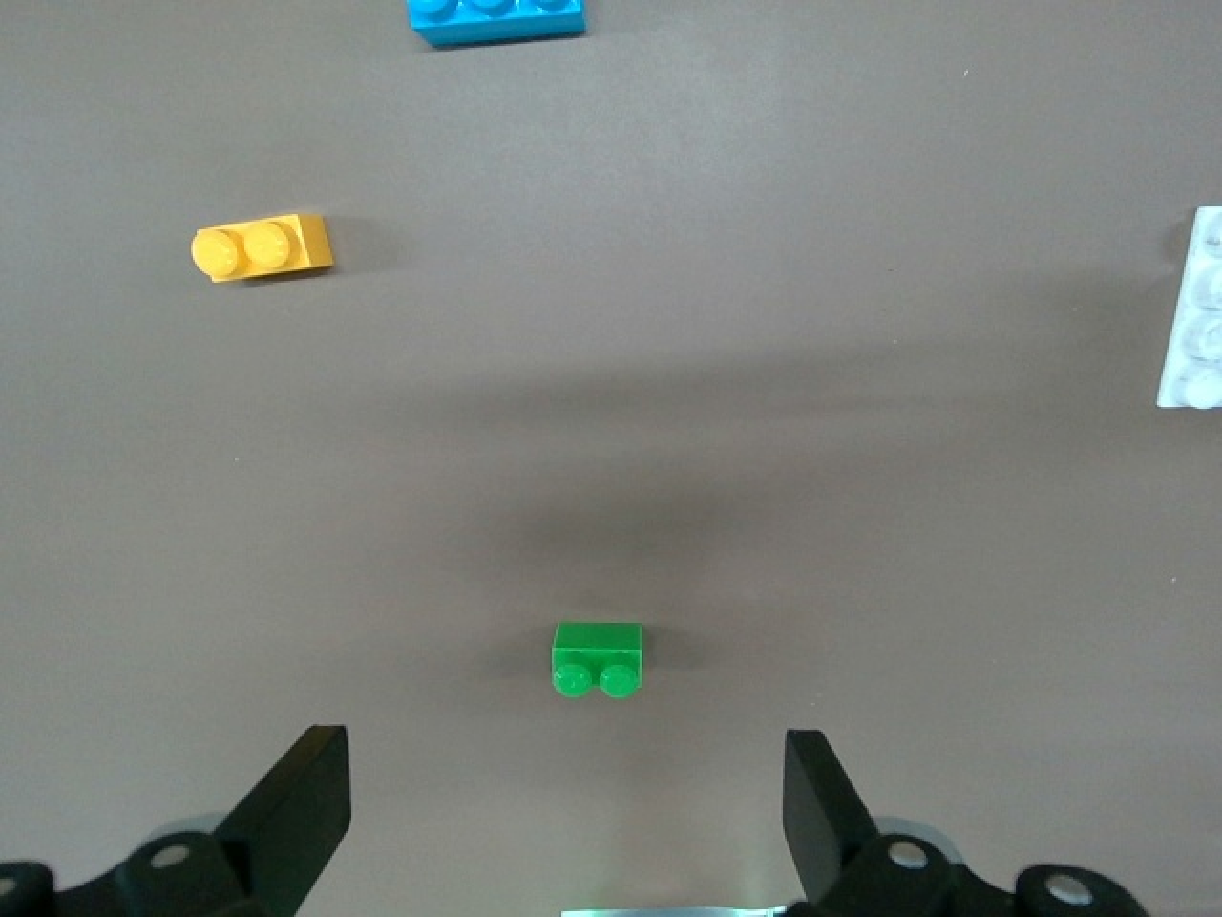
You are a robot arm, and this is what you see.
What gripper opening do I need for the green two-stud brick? 4.3 centimetres
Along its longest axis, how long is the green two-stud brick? 6.2 centimetres
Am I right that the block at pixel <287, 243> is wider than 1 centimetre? yep
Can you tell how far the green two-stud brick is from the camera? 51.1 centimetres
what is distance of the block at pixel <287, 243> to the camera 43.6 centimetres
